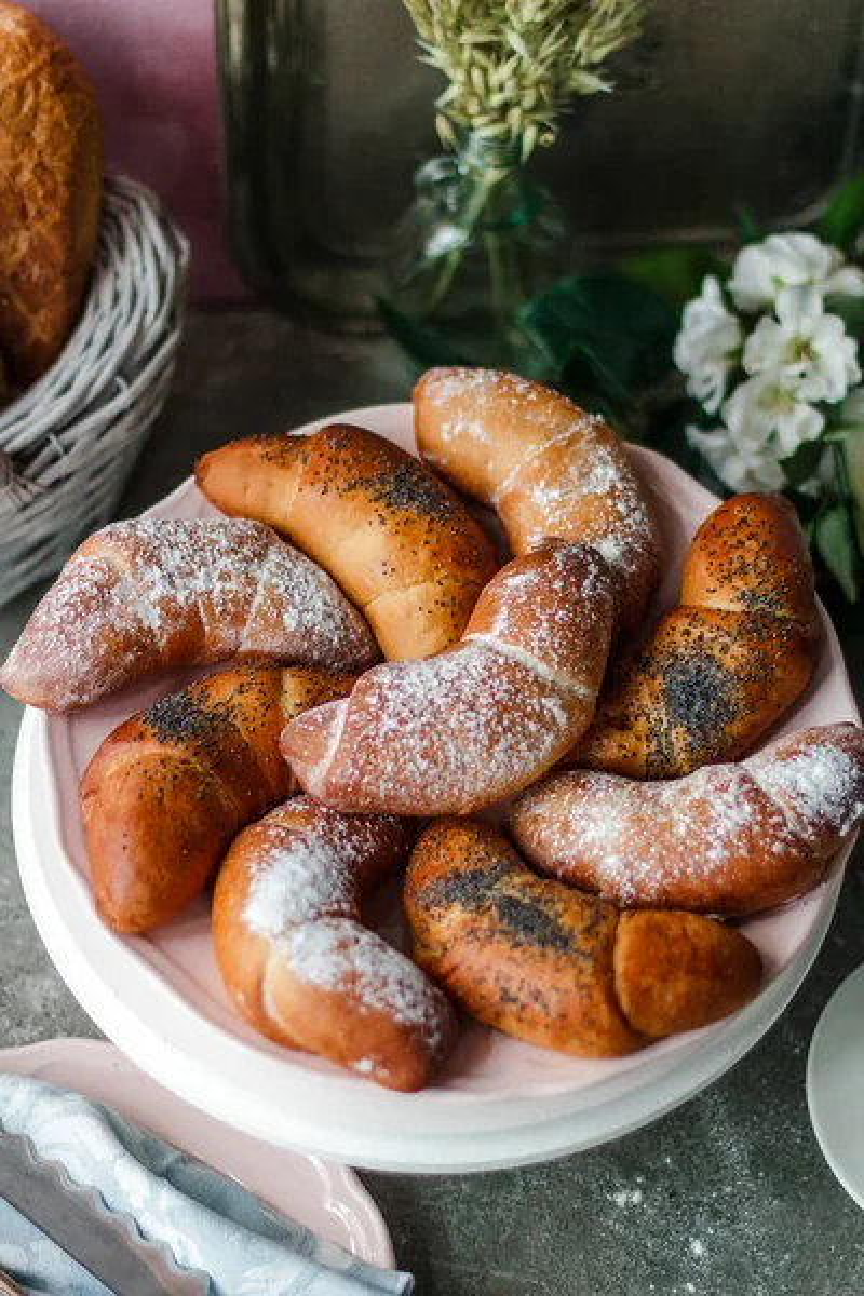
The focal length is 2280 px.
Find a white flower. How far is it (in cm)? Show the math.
Position in the image: (707, 344)
Opposite edges: (709, 275), (709, 413)
Size in the image = 413 - 275 = 138 px
Real size: about 6.0 cm
Depth = focal length * real size / size in the image = 2280 * 6.0 / 138 = 99.1 cm
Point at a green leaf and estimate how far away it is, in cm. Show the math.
Position in the image: (603, 333)
Opposite edges: (523, 307), (670, 357)
Size in the image = sqrt((670 - 523)^2 + (357 - 307)^2) = 155 px
Real size: about 7.1 cm
Depth = focal length * real size / size in the image = 2280 * 7.1 / 155 = 104.4 cm
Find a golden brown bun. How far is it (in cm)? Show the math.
Position in the image: (562, 949)
Opposite edges: (407, 897), (735, 1009)
Size in the image = sqrt((735 - 407)^2 + (1009 - 897)^2) = 347 px
Real size: about 11.7 cm
Depth = focal length * real size / size in the image = 2280 * 11.7 / 347 = 76.9 cm
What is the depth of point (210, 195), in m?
1.12
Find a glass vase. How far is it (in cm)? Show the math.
Position in the image: (474, 260)
Opposite edges: (456, 361), (495, 143)
Size in the image = sqrt((495 - 456)^2 + (361 - 143)^2) = 221 px
Real size: about 10.6 cm
Depth = focal length * real size / size in the image = 2280 * 10.6 / 221 = 109.4 cm
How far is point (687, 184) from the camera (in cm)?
114.2
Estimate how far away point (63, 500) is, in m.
0.95
